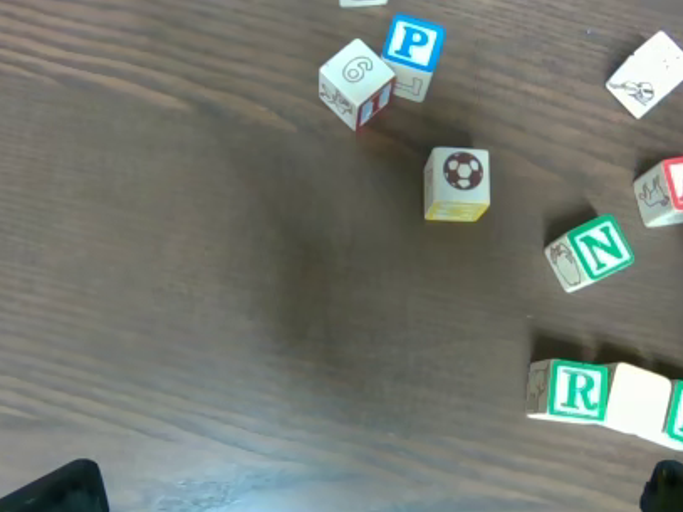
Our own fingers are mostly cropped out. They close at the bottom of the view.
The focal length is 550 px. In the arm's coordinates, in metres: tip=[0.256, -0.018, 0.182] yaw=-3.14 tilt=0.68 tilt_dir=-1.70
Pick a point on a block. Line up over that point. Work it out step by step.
Block: pixel (356, 83)
Spot straight below the gripper: (327, 444)
Error right in the image ~ 0.009 m
Error up in the image ~ 0.187 m
Image right, in the arm's axes = (cos(yaw), sin(yaw)) = (cos(-3.14), sin(-3.14)) = (-1.000, -0.002)
Image up, in the arm's axes = (-sin(yaw), cos(yaw)) = (0.002, -1.000)
Move = error right * image right + error up * image up = 0.009 * (-1.000, -0.002) + 0.187 * (0.002, -1.000) = (-0.009, -0.187) m
Goal = tip + move = (0.256, -0.018) + (-0.009, -0.187) = (0.247, -0.205) m
Distance to move = sqrt((-0.009)**2 + (-0.187)**2) = 0.187 m
Already lined up (within 0.02 m)? 0.187 >= 0.02, so no
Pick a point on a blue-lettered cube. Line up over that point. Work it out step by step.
Blue-lettered cube: pixel (417, 37)
Spot straight below the gripper: (327, 444)
Error right in the image ~ 0.041 m
Error up in the image ~ 0.216 m
Image right, in the arm's axes = (cos(yaw), sin(yaw)) = (cos(-3.14), sin(-3.14)) = (-1.000, -0.002)
Image up, in the arm's axes = (-sin(yaw), cos(yaw)) = (0.002, -1.000)
Move = error right * image right + error up * image up = 0.041 * (-1.000, -0.002) + 0.216 * (0.002, -1.000) = (-0.041, -0.216) m
Goal = tip + move = (0.256, -0.018) + (-0.041, -0.216) = (0.215, -0.234) m
Distance to move = sqrt((-0.041)**2 + (-0.216)**2) = 0.220 m
Already lined up (within 0.02 m)? 0.220 >= 0.02, so no
